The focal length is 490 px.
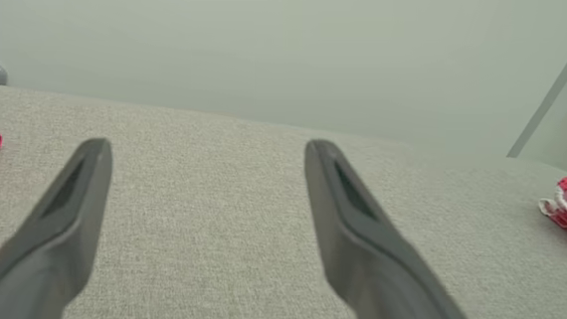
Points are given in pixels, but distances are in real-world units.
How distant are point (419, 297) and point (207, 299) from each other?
19.4cm

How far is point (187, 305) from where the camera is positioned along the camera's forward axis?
243 mm

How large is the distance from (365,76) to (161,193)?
0.56 metres

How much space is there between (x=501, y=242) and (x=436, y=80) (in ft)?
1.56

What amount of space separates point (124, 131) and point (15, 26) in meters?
0.36

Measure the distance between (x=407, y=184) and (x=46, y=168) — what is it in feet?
1.01

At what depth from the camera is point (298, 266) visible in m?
0.30

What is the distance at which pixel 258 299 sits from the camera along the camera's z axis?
265 mm

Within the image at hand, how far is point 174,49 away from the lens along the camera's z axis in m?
0.68

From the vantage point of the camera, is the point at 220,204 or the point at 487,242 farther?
the point at 487,242

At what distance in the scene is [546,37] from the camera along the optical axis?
0.86 m

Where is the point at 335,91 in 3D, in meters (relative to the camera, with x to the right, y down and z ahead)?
(0.081, -0.110, 0.802)

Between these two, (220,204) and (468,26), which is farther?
(468,26)

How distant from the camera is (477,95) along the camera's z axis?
889 mm

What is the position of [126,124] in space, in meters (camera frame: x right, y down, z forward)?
(-0.126, -0.028, 0.379)

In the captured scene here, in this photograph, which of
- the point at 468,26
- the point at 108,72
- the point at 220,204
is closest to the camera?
the point at 220,204

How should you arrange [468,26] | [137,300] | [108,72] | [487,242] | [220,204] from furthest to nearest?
[468,26], [108,72], [487,242], [220,204], [137,300]

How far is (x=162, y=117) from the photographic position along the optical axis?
413 millimetres

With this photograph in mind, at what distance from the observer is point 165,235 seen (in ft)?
0.91

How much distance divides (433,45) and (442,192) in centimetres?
40.8

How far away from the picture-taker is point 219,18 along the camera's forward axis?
67.8 cm

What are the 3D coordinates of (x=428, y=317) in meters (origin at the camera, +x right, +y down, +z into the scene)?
(0.019, 0.021, 0.071)

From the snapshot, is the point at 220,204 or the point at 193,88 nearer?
the point at 220,204
